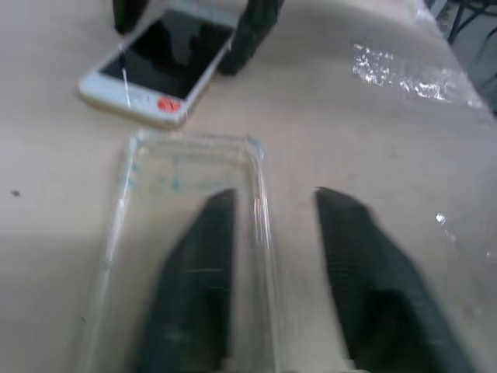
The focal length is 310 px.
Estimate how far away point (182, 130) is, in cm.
14.8
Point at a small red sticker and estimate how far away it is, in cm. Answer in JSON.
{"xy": [169, 105], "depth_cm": 14.9}
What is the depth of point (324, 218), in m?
0.086
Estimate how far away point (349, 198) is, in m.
0.089
